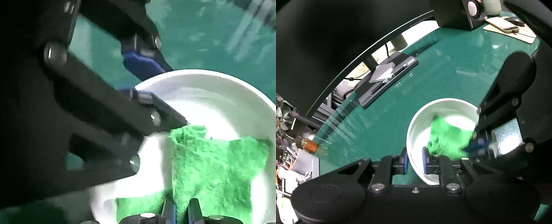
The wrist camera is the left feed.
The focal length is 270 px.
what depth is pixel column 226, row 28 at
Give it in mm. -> around 449 millimetres
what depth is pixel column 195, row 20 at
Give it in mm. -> around 457 millimetres
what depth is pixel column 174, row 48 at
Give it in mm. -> around 388 millimetres
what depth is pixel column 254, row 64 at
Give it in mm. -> around 384 millimetres
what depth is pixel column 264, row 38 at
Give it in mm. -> around 447 millimetres
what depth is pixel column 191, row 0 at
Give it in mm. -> around 516 millimetres
